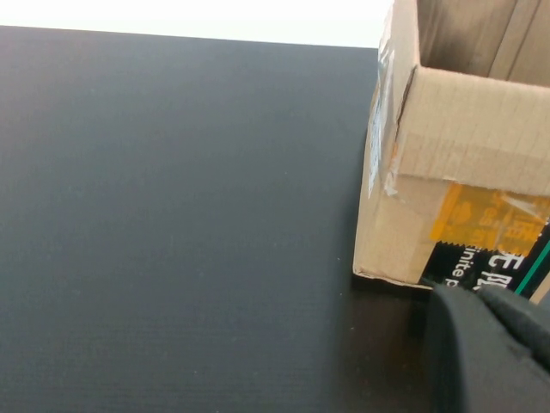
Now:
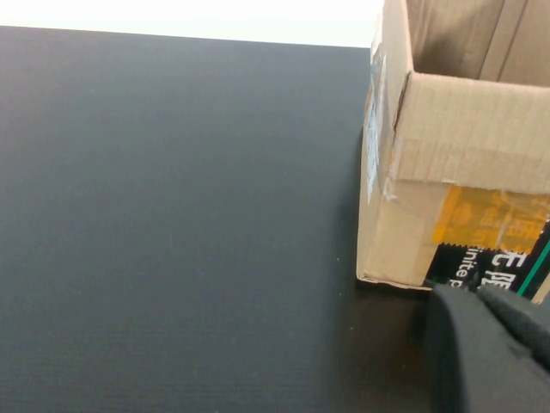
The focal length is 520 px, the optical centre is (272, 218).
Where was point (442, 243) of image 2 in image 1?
[439, 242]
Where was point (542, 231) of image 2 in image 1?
[540, 234]
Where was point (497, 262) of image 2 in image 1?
[493, 263]
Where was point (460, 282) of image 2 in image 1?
[455, 282]
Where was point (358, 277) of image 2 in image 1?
[354, 272]
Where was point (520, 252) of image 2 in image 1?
[517, 254]
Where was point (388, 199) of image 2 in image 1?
[389, 194]
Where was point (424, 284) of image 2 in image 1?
[420, 282]
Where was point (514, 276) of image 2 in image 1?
[510, 278]
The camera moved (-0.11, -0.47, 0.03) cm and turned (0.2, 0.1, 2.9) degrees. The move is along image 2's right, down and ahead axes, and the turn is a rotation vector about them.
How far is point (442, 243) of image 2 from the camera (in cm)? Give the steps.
Match in image 1: (439, 242)
Lens distortion: small
Without the rotation = (439, 242) rotated by (-0.2, -0.1, -2.9) degrees = (439, 235)
Shift in y = 235 − 243 = -8 px, too small to triangulate
Depth by eye ≈ 28.3 cm
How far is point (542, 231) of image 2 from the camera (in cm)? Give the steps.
Match in image 1: (540, 234)
Lens distortion: small
Without the rotation = (540, 234) rotated by (-0.2, -0.1, -2.9) degrees = (539, 222)
Shift in y = 222 − 231 = -9 px, too small to triangulate
Depth by eye ≈ 26.9 cm
